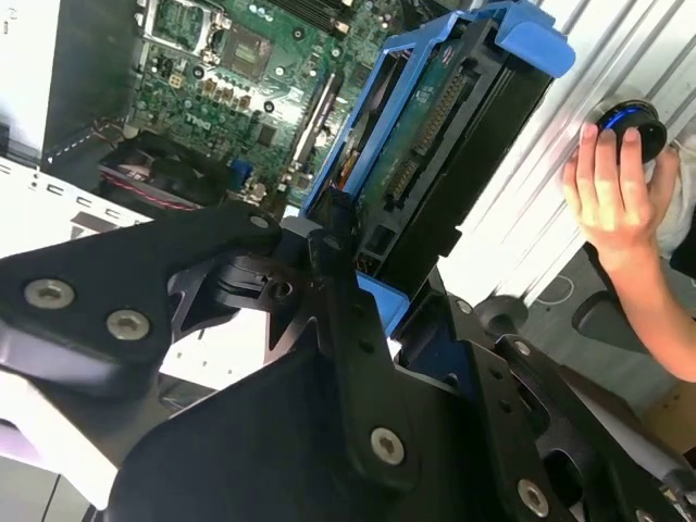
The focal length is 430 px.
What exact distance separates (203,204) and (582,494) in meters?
0.320

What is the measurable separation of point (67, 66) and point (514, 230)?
47.6 cm

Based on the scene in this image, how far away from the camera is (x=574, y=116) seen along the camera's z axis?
0.457 metres

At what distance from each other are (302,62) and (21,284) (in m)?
0.400

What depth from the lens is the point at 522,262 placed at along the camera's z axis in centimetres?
55.5

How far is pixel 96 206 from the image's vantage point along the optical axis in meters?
0.326

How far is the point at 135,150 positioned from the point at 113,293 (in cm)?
34.2

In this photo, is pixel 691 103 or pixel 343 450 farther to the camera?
pixel 691 103

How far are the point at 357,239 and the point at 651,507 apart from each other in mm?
91

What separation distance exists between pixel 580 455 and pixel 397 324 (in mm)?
56

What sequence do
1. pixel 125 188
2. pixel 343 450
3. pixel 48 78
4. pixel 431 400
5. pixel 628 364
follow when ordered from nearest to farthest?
pixel 343 450 → pixel 431 400 → pixel 48 78 → pixel 125 188 → pixel 628 364

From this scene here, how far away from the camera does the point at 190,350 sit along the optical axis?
25.45 inches

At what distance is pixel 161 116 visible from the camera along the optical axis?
1.452 feet

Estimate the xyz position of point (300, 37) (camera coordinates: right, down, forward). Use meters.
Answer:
(-0.042, -0.208, 0.402)

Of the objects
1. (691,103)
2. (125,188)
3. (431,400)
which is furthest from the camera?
(691,103)

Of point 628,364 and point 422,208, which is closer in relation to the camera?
point 422,208

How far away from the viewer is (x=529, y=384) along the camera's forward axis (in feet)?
0.360

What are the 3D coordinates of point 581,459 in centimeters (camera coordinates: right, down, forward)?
(5.1, 4.3, 9.2)

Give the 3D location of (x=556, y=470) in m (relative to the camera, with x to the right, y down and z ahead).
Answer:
(0.047, 0.047, 0.096)

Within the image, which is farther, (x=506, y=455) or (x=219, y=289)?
(x=219, y=289)

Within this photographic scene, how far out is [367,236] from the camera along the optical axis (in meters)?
0.127

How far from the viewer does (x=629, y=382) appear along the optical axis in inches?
74.51

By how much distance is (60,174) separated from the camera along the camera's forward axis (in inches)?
12.82
